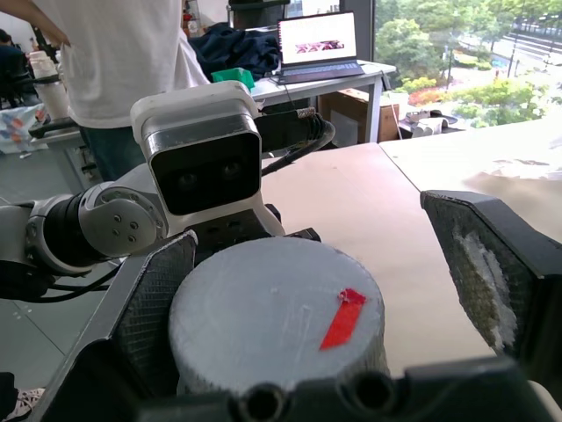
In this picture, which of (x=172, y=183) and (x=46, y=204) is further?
(x=46, y=204)

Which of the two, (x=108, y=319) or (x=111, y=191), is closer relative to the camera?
(x=108, y=319)

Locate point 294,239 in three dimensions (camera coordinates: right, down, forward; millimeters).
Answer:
(5, 8, 93)

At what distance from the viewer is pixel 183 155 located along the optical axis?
11.8 cm

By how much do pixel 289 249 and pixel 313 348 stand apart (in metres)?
0.028

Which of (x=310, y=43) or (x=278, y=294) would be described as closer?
(x=278, y=294)

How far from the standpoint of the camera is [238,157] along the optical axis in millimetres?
127

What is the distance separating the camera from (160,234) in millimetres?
239

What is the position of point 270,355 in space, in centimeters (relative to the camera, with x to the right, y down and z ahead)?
(-0.1, 2.8, 6.5)

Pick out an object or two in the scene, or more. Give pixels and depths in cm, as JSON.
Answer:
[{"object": "lid", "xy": [277, 308], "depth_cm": 7.4}]

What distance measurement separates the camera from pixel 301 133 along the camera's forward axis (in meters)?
0.166

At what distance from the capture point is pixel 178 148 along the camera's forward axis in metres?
0.115

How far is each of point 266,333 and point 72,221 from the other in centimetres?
22.8

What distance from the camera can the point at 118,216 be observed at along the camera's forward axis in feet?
0.773

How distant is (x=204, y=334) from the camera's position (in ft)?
0.230

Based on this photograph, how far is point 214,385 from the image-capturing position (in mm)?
64

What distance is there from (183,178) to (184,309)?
0.061 m

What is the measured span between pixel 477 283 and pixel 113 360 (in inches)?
2.92
